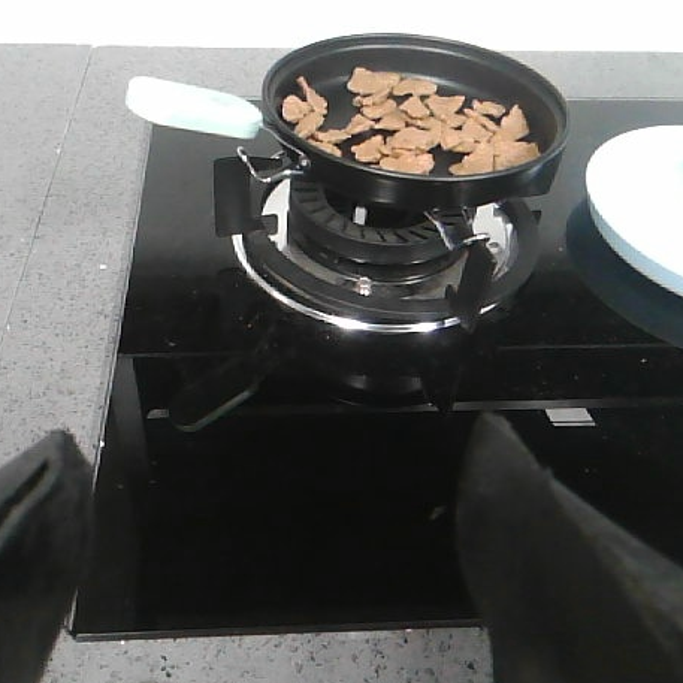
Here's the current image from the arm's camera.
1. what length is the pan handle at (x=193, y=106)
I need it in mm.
62 mm
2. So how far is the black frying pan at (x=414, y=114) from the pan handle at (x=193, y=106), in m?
0.14 m
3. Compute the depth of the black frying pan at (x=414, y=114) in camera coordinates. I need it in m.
0.41 m
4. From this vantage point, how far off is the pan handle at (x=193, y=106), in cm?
33 cm
